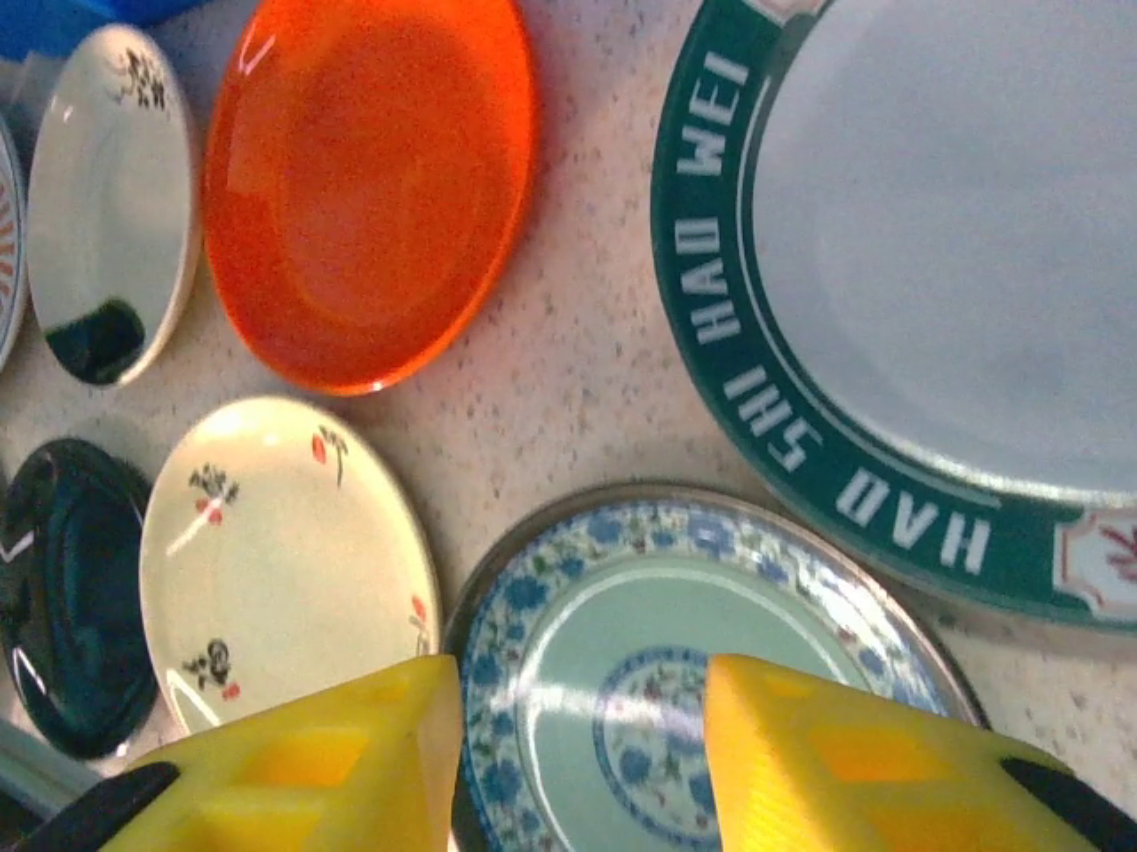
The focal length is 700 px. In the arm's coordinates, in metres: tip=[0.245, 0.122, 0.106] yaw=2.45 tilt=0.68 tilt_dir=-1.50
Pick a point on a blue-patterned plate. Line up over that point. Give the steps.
Blue-patterned plate: pixel (675, 604)
Spot straight below the gripper: (760, 576)
Gap right in the image ≈ -0.025 m
Gap up in the image ≈ -0.010 m
Image right, in the arm's axes = (cos(yaw), sin(yaw)) = (cos(2.45), sin(2.45)) = (-0.770, 0.638)
Image up, in the arm's axes = (-sin(yaw), cos(yaw)) = (-0.638, -0.770)
Move = gap right × image right + gap up × image up = -0.025 × (-0.770, 0.638) + (-0.010) × (-0.638, -0.770) = (0.026, -0.008) m
Goal = tip + move = (0.245, 0.122) + (0.026, -0.008) = (0.271, 0.114) m
Distance to move = √(0.026² + (-0.008)²) = 0.027 m
Lined up before the move (within 0.02 m)? 0.027 ≥ 0.02, so no
